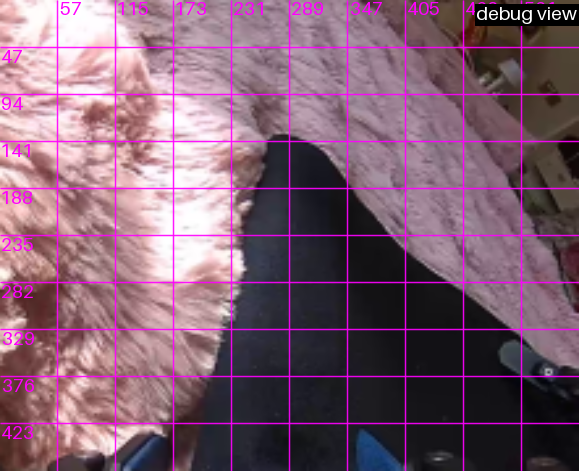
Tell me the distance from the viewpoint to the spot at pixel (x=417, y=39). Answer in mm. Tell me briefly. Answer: Roughly 816 mm.
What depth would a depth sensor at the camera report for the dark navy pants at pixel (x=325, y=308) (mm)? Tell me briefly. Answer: 181 mm, roughly.
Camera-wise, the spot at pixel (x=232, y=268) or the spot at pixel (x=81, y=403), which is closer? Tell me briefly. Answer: The spot at pixel (x=81, y=403) is closest.
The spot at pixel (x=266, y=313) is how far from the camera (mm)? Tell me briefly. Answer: 160 mm.
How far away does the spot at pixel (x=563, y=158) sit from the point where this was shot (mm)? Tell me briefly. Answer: It's about 2378 mm away.
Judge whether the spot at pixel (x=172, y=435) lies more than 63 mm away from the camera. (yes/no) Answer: yes
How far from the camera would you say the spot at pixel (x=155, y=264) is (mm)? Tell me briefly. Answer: Depth: 150 mm.
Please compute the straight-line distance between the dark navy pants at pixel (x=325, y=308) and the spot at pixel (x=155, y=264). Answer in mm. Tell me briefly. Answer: Around 67 mm, point to point.
